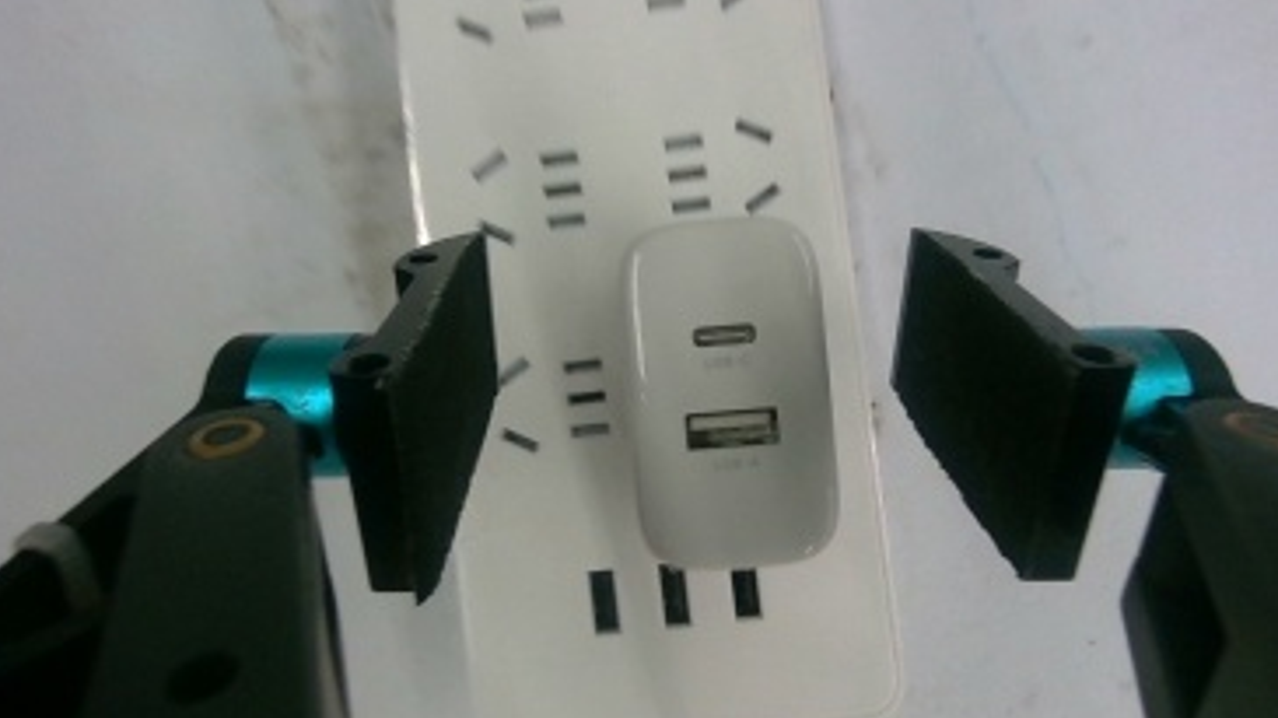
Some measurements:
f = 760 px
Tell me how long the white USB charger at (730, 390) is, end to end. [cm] About 6.6 cm
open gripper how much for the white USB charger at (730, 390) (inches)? About 1.5 in
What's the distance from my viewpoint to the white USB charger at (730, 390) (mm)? About 146 mm
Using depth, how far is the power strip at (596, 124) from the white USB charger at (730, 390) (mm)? About 59 mm
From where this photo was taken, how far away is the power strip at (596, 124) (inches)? About 5.9 in
